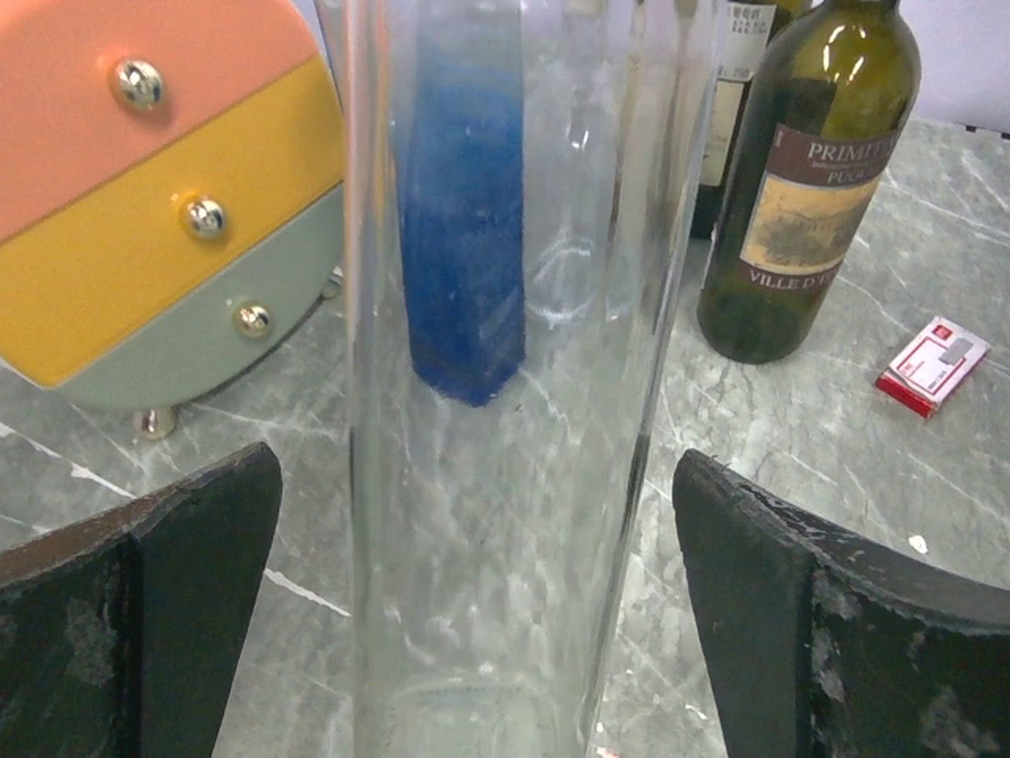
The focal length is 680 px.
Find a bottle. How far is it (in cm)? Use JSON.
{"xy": [840, 70], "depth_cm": 30.1}
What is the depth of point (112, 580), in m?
0.084
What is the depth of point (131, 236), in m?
0.338
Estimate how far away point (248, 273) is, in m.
0.406
